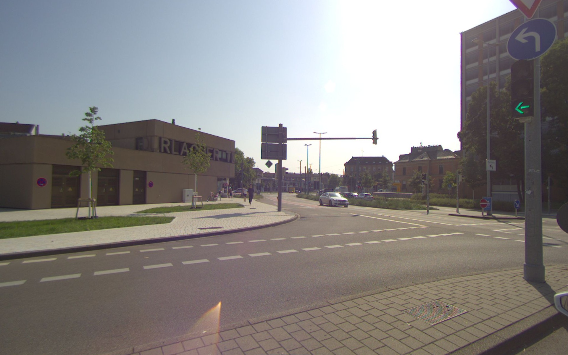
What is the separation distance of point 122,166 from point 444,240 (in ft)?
78.8

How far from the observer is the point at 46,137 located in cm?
1907

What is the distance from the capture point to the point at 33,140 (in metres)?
18.5

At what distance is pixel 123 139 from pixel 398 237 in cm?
2781

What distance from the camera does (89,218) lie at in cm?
1388

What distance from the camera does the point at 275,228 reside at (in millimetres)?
10872

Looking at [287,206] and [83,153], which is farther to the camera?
[287,206]

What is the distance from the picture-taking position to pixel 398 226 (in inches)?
461

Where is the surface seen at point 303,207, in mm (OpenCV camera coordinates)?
(1410, 2161, 23819)

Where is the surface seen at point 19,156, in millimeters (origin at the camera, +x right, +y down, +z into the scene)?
(-17302, -1420, 18912)

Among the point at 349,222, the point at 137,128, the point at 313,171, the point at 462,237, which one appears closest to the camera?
the point at 462,237

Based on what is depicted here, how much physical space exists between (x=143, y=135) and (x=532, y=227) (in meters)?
28.7

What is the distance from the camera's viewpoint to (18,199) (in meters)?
18.7

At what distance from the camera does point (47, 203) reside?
1910cm

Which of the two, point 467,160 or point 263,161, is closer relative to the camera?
point 263,161

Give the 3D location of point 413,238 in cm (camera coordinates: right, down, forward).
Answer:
(382, 169, 875)

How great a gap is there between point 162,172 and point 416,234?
2442cm

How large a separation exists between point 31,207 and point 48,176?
219cm

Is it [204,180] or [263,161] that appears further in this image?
[204,180]

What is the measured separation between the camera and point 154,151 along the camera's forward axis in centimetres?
2692

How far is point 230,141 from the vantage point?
37.7 metres

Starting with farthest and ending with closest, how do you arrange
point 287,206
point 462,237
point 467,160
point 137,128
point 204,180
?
point 467,160, point 204,180, point 137,128, point 287,206, point 462,237

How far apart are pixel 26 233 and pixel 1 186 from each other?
15.3 meters
